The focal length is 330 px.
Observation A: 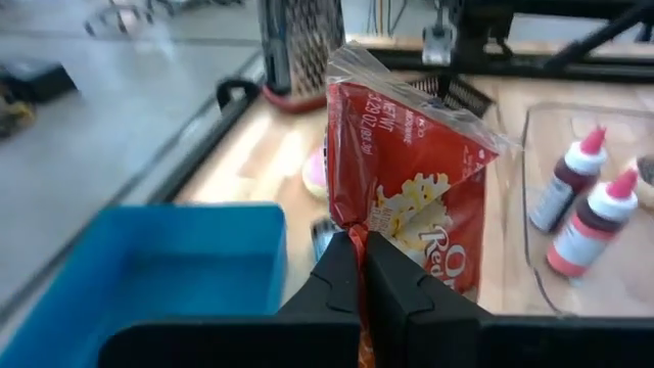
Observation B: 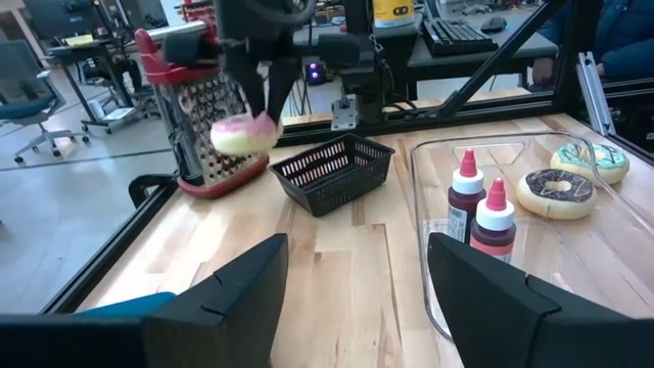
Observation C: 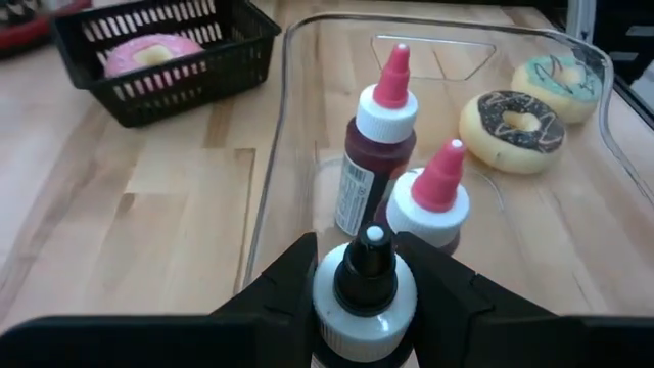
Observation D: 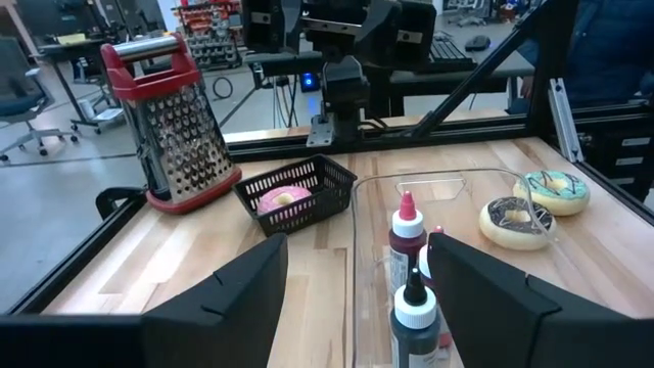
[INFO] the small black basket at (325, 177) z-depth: 543 mm.
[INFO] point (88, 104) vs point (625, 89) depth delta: 2956 mm.
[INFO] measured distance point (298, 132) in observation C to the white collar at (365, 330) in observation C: 220 mm.
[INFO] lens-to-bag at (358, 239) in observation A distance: 97 mm.
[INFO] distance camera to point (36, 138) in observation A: 2196 mm.
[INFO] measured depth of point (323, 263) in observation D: 402 mm.
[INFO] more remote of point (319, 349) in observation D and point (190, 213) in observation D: Point (190, 213) in observation D.
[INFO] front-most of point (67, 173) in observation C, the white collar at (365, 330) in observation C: The white collar at (365, 330) in observation C.
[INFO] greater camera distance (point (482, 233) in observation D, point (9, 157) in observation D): Point (9, 157) in observation D.
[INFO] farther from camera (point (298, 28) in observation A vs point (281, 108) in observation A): Point (281, 108) in observation A.
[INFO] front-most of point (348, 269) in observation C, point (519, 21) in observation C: Point (348, 269) in observation C.
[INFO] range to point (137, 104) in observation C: 249 mm.
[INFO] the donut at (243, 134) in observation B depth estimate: 317 mm.
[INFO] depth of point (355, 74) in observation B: 588 mm.
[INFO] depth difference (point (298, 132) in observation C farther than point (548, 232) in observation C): 46 mm.
